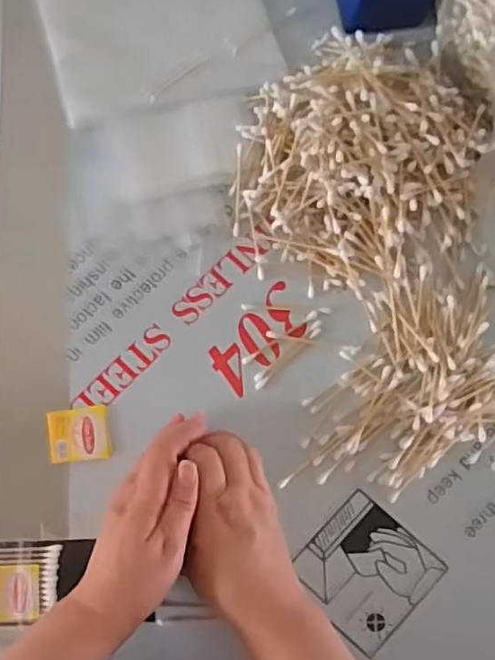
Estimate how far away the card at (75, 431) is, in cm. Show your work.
Edges: (47, 435), (110, 435)
True span ≈ 4.9 cm
Span in the image = 110 − 47 = 63 px
Focal length ≈ 630 px
Depth = focal length × true span ÷ span in the image = 630 × 4.9 ÷ 63 = 49.0 cm
